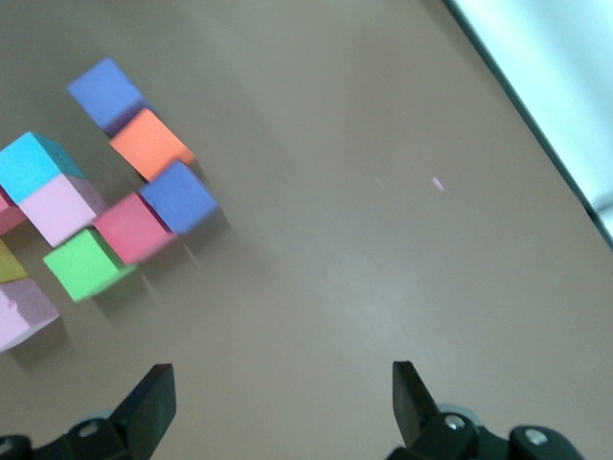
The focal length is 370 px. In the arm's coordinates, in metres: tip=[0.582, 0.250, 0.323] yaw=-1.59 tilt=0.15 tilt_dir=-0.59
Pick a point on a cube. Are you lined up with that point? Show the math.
Cube: at (146, 143)
Where the gripper would land: (278, 279)
Gap right in the image ≈ -0.152 m
Gap up in the image ≈ 0.167 m
Image right, in the arm's axes = (cos(yaw), sin(yaw)) = (cos(-1.59), sin(-1.59)) = (-0.019, -1.000)
Image up, in the arm's axes = (-sin(yaw), cos(yaw)) = (1.000, -0.019)
Move = gap right × image right + gap up × image up = -0.152 × (-0.019, -1.000) + 0.167 × (1.000, -0.019) = (0.170, 0.149) m
New position = tip + move = (0.582, 0.250) + (0.170, 0.149) = (0.752, 0.399) m
Distance to move = √(0.170² + 0.149²) = 0.226 m
Lined up (within 0.02 m)? 0.226 ≥ 0.02, so no
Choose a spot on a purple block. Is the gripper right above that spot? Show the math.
Purple block: at (67, 205)
Where the gripper would land: (278, 279)
Gap right in the image ≈ -0.236 m
Gap up in the image ≈ 0.094 m
Image right, in the arm's axes = (cos(yaw), sin(yaw)) = (cos(-1.59), sin(-1.59)) = (-0.019, -1.000)
Image up, in the arm's axes = (-sin(yaw), cos(yaw)) = (1.000, -0.019)
Move = gap right × image right + gap up × image up = -0.236 × (-0.019, -1.000) + 0.094 × (1.000, -0.019) = (0.098, 0.234) m
New position = tip + move = (0.582, 0.250) + (0.098, 0.234) = (0.680, 0.484) m
Distance to move = √(0.098² + 0.234²) = 0.254 m
Lined up (within 0.02 m)? 0.254 ≥ 0.02, so no
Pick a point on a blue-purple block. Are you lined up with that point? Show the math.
Blue-purple block: at (177, 195)
Where the gripper would land: (278, 279)
Gap right in the image ≈ -0.113 m
Gap up in the image ≈ 0.105 m
Image right, in the arm's axes = (cos(yaw), sin(yaw)) = (cos(-1.59), sin(-1.59)) = (-0.019, -1.000)
Image up, in the arm's axes = (-sin(yaw), cos(yaw)) = (1.000, -0.019)
Move = gap right × image right + gap up × image up = -0.113 × (-0.019, -1.000) + 0.105 × (1.000, -0.019) = (0.107, 0.111) m
New position = tip + move = (0.582, 0.250) + (0.107, 0.111) = (0.689, 0.361) m
Distance to move = √(0.107² + 0.111²) = 0.154 m
Lined up (within 0.02 m)? 0.154 ≥ 0.02, so no
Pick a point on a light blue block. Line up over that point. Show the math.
Light blue block: at (34, 158)
Where the gripper would land: (278, 279)
Gap right in the image ≈ -0.272 m
Gap up in the image ≈ 0.148 m
Image right, in the arm's axes = (cos(yaw), sin(yaw)) = (cos(-1.59), sin(-1.59)) = (-0.019, -1.000)
Image up, in the arm's axes = (-sin(yaw), cos(yaw)) = (1.000, -0.019)
Move = gap right × image right + gap up × image up = -0.272 × (-0.019, -1.000) + 0.148 × (1.000, -0.019) = (0.153, 0.269) m
New position = tip + move = (0.582, 0.250) + (0.153, 0.269) = (0.735, 0.519) m
Distance to move = √(0.153² + 0.269²) = 0.309 m
Lined up before the move (within 0.02 m)? 0.309 ≥ 0.02, so no
